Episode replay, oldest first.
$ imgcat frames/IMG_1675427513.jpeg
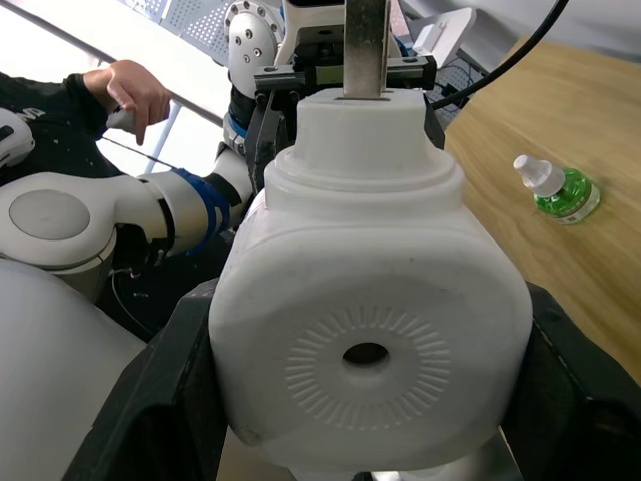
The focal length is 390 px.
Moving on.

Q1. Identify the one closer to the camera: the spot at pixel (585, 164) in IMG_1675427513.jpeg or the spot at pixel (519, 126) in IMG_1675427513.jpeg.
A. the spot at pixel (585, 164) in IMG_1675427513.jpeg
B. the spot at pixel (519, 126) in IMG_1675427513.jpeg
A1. A

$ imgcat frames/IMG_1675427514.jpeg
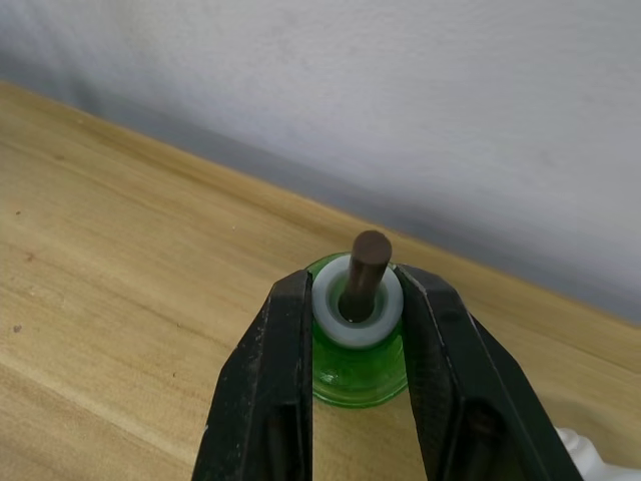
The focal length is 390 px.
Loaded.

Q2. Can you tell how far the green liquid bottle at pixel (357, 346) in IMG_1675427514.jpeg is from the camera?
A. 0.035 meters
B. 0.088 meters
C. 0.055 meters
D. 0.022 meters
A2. B

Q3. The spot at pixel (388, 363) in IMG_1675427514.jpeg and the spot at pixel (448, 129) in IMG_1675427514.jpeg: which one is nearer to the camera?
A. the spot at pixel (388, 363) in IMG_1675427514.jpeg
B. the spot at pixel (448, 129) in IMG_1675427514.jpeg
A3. A

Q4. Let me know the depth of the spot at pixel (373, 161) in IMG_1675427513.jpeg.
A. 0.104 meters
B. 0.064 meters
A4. B

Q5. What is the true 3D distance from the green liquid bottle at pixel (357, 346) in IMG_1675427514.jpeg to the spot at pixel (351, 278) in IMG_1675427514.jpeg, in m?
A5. 0.018 meters

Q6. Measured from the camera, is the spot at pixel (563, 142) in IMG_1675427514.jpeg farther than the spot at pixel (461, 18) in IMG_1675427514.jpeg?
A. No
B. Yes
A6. B

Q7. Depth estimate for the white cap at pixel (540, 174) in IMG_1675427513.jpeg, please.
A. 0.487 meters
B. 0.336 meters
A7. B

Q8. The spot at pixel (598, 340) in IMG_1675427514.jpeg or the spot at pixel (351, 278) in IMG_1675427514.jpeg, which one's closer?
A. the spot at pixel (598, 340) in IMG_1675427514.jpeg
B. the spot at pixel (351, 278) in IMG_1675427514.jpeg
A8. B

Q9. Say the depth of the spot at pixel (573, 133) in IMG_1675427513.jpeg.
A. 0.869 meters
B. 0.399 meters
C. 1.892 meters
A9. B

